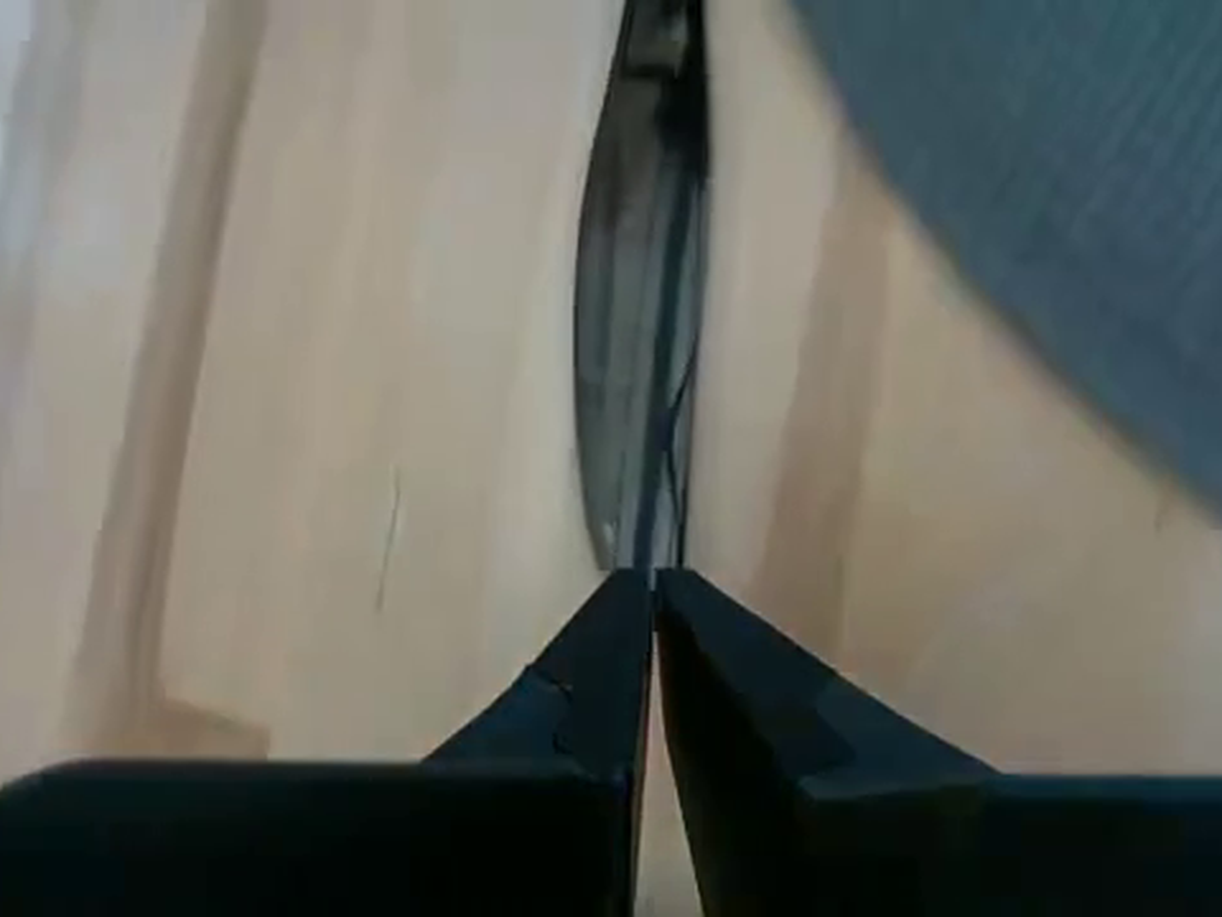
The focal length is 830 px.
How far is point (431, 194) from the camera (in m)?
0.14
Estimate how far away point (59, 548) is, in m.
0.15
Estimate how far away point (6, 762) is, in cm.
15.1
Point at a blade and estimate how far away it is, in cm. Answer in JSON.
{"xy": [642, 227], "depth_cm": 13.1}
